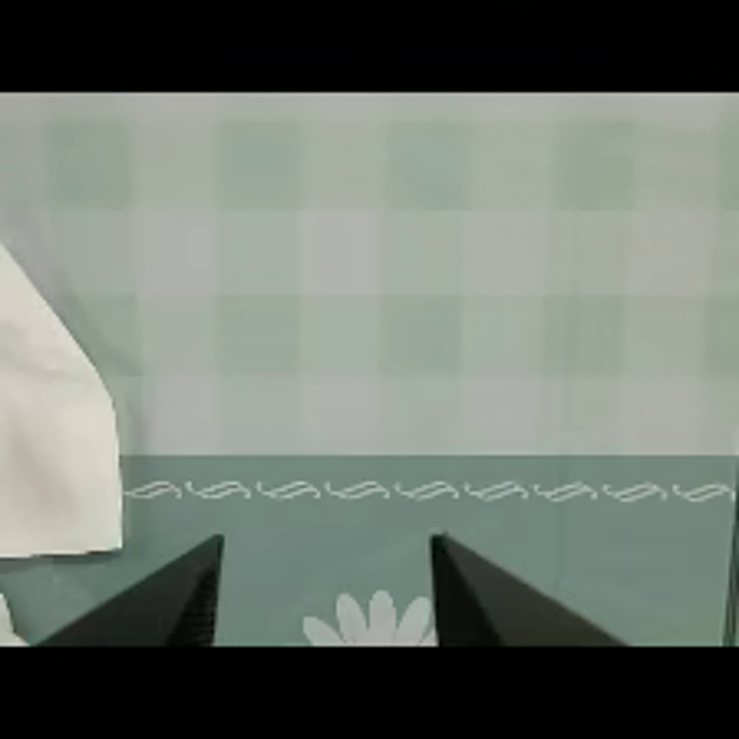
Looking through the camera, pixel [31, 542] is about 15.5 inches away.
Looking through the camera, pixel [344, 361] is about 15.0 inches away.
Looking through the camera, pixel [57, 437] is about 15.2 inches away.
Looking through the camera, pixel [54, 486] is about 15.3 inches away.
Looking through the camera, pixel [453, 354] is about 15.0 inches away.
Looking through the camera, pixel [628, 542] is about 15.7 inches away.
